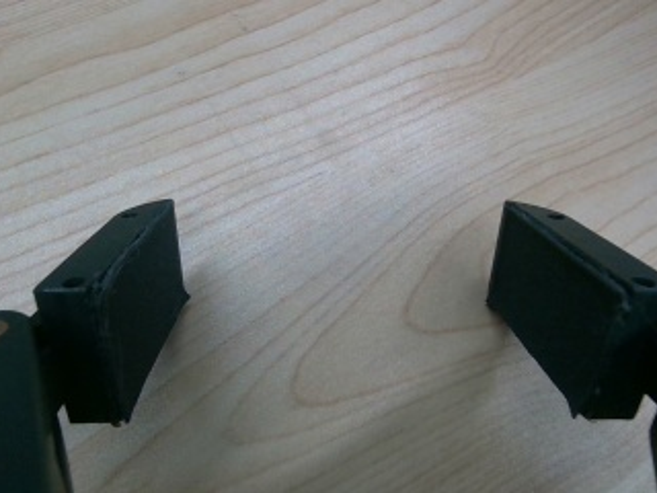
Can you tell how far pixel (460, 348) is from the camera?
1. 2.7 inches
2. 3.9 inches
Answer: 2
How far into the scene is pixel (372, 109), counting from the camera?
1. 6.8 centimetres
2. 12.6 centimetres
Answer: 2
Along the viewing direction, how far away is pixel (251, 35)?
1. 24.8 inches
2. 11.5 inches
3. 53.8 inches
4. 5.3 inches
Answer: 4
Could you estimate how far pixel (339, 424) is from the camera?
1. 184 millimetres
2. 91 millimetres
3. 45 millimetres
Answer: 2
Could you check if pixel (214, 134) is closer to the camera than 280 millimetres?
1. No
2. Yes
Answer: 2
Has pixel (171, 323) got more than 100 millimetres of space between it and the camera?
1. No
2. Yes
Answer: 1
